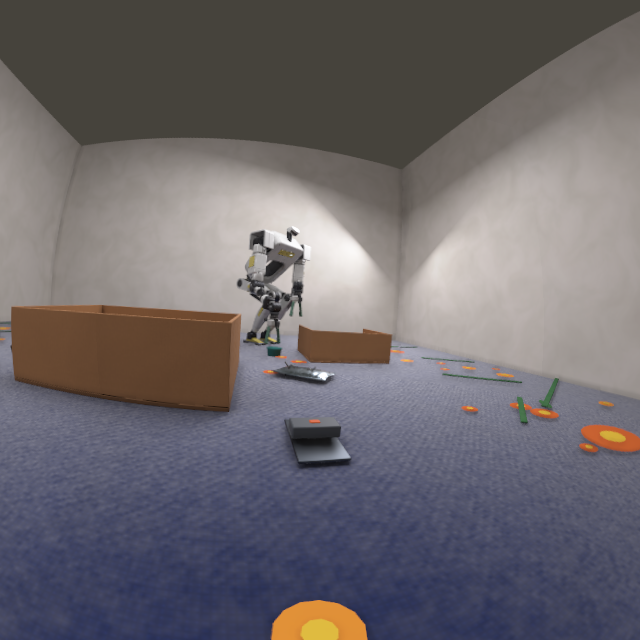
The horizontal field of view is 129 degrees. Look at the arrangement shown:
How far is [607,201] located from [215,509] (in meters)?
2.469

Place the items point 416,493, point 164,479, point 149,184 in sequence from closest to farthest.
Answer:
point 164,479
point 416,493
point 149,184

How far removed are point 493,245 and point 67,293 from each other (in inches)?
206.14

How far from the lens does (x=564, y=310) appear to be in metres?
1.517

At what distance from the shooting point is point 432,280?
10.628ft

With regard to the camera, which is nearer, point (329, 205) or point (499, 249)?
point (499, 249)

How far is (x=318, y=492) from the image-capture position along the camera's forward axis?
19.51 inches

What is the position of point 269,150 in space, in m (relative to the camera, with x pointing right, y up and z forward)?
(-0.712, 2.389, 3.488)

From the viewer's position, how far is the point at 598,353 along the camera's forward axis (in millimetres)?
1213

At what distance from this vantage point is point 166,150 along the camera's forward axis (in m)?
3.133

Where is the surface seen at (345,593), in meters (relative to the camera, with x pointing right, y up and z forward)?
(0.033, -0.354, 0.247)

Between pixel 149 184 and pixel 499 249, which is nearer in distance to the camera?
pixel 499 249

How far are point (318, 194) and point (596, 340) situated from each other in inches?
141.28

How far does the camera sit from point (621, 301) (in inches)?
41.42

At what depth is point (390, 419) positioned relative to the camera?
0.929 m

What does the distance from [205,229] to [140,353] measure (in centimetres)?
300.7

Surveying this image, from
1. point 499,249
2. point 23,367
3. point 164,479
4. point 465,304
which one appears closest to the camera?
point 164,479

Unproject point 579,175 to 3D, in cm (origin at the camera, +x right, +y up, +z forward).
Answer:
(188.3, 104.8, 125.9)

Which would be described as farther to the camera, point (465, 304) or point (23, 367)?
point (465, 304)

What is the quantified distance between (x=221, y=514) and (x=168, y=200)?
12.769 ft

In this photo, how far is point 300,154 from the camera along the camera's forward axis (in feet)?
11.792

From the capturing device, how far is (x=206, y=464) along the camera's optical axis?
0.545m

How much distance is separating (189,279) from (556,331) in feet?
12.726
